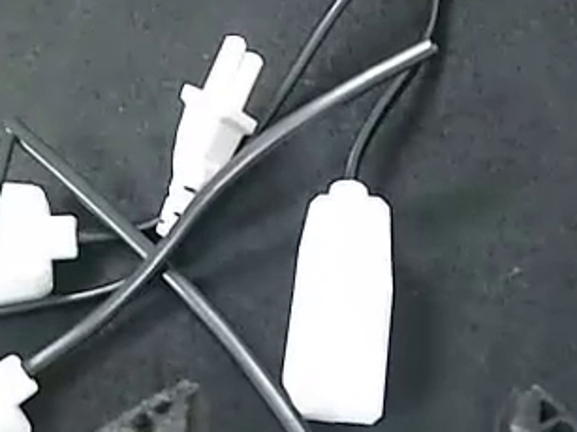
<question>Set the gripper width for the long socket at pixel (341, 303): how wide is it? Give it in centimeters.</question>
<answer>2.3</answer>
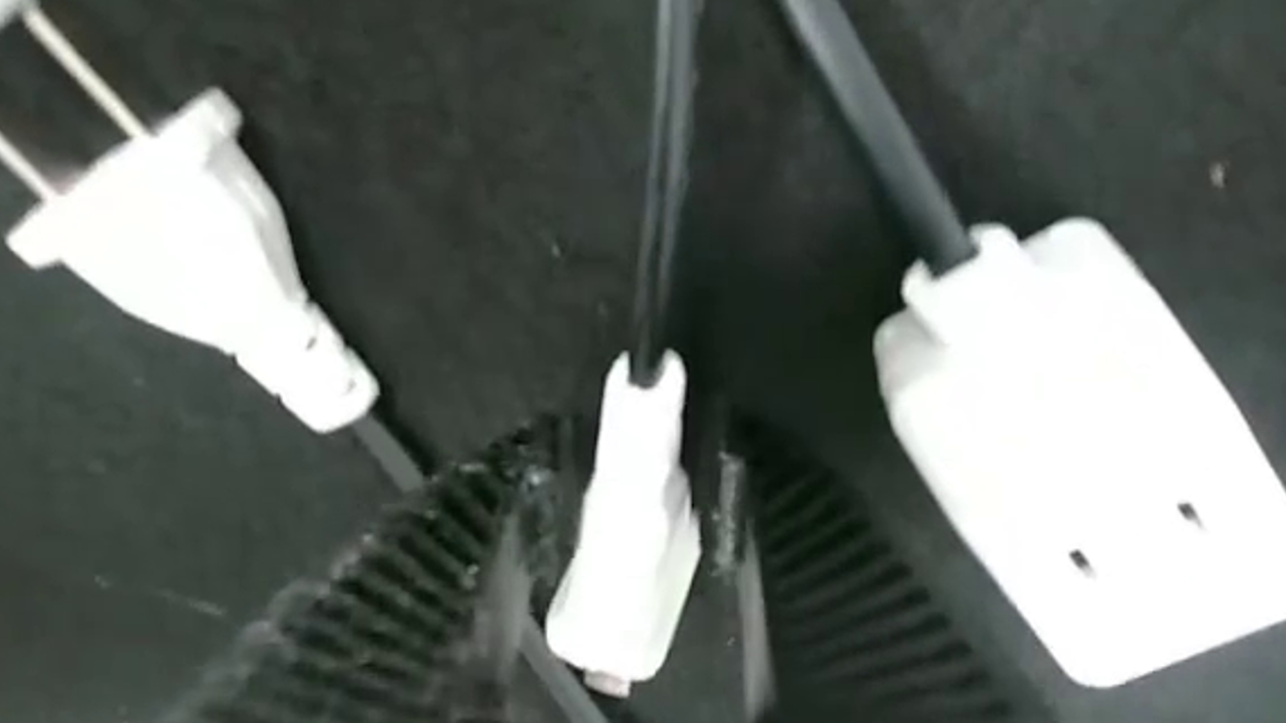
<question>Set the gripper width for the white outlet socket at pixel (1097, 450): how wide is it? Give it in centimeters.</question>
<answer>3.0</answer>
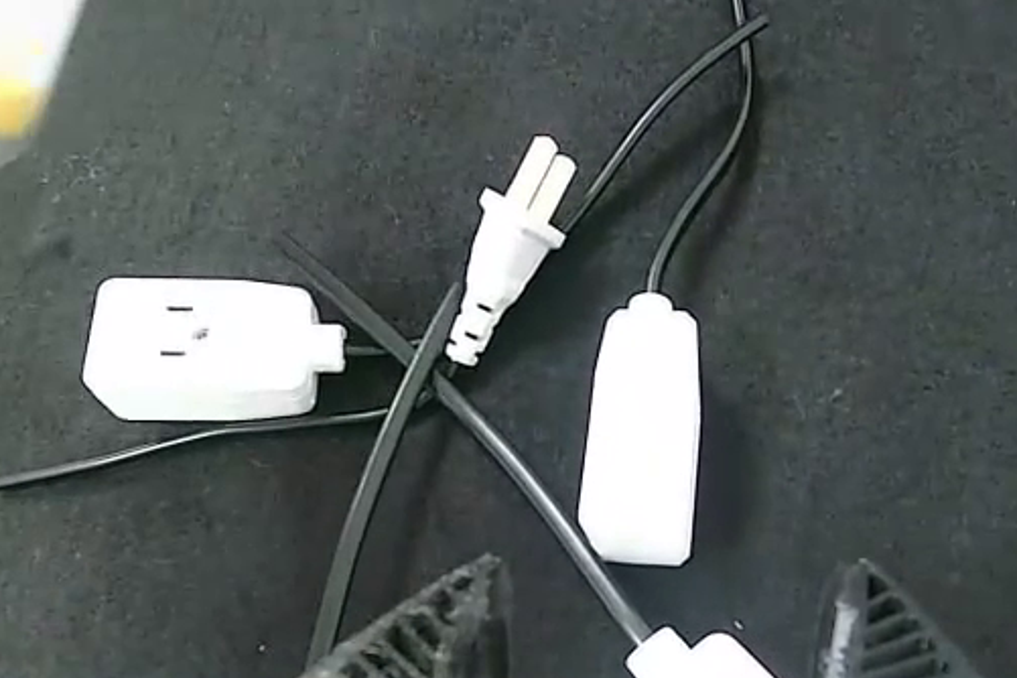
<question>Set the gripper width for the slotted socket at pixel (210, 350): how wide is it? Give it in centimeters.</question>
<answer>3.4</answer>
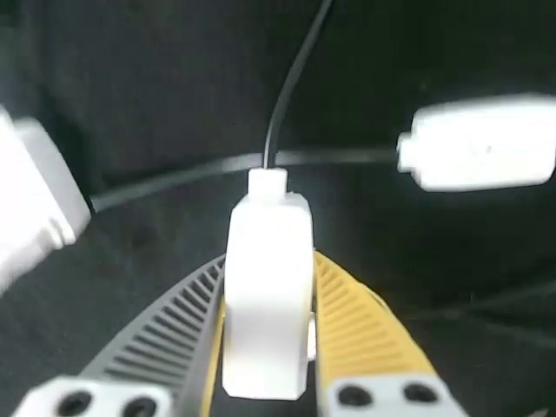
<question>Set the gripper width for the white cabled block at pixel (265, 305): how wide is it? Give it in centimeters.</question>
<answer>2.4</answer>
